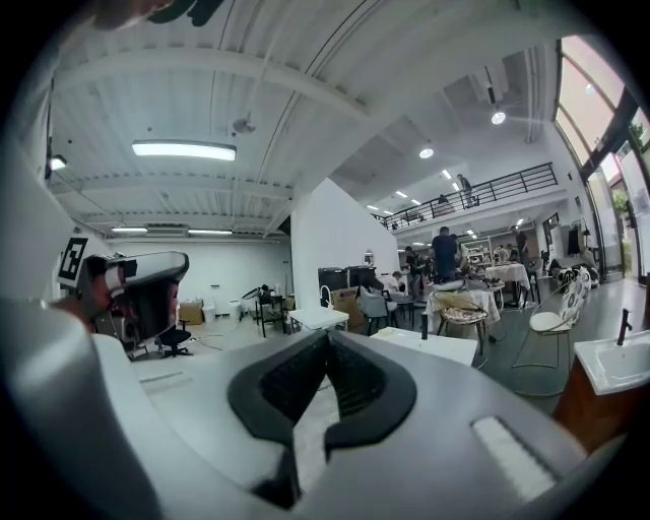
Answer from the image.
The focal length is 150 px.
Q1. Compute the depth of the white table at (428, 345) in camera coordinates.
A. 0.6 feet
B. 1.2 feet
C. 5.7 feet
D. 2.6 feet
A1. D

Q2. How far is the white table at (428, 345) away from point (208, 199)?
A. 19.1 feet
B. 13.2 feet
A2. B

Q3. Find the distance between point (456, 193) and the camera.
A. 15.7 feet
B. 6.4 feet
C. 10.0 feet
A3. A

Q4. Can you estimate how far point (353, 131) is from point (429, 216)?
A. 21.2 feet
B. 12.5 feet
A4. A

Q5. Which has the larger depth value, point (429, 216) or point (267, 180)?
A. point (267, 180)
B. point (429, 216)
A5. B

